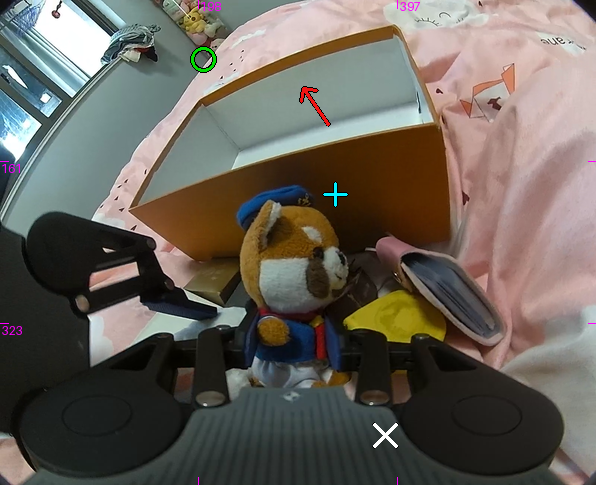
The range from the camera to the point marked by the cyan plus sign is 19.3 cm.
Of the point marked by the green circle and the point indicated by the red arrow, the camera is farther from the point marked by the green circle.
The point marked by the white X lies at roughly 4.4 cm from the camera.
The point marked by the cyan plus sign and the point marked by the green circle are 216.2 cm apart.
